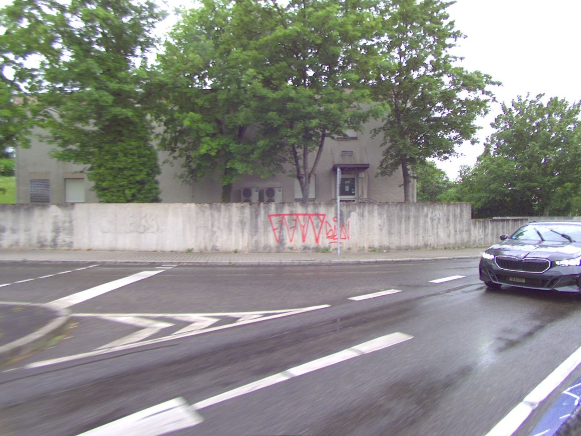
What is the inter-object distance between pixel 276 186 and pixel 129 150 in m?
9.39

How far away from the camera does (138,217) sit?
45.0ft

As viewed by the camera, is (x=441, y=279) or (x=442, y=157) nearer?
(x=441, y=279)

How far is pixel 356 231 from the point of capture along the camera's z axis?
15.0 m

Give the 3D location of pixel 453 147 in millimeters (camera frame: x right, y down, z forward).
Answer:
(7896, -3288, 17538)

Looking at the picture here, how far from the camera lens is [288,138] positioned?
1330 centimetres

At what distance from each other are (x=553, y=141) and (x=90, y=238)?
36.1 meters

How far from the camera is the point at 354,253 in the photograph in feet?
47.4

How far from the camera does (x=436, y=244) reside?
16876 mm

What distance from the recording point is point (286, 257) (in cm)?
1278

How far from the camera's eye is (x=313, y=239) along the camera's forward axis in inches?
572

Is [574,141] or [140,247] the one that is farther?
[574,141]

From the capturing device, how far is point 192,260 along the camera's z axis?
11.7 metres

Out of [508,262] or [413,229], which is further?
[413,229]

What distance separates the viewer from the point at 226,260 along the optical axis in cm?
1177

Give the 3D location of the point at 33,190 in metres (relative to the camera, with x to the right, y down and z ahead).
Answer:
(-16.42, -1.66, 22.80)

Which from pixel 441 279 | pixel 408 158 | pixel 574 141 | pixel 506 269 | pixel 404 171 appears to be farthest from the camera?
pixel 574 141

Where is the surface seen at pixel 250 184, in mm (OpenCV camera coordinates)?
(-2509, -2026, 22384)

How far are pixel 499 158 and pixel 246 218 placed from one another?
31.1 metres

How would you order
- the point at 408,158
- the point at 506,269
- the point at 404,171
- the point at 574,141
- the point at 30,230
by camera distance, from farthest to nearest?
the point at 574,141 > the point at 404,171 > the point at 408,158 > the point at 30,230 > the point at 506,269

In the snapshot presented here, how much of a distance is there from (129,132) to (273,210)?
21.8ft

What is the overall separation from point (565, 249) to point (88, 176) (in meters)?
15.8

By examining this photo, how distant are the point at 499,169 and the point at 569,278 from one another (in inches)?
1281
